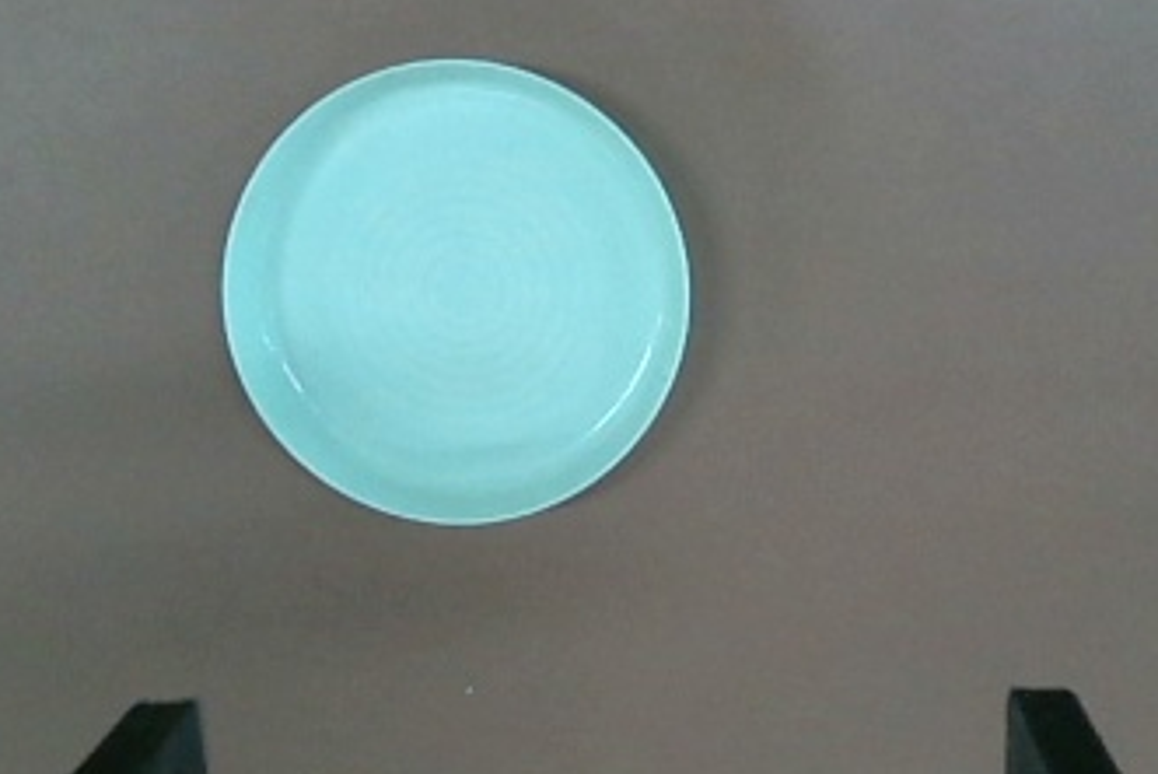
Let's figure out how wide the plate at pixel column 453, row 260 is. In mm, please.
Answer: 185 millimeters.
Tell me the distance between the camera and the plate at pixel column 453, row 260. In mm, please.
Answer: 549 millimeters.
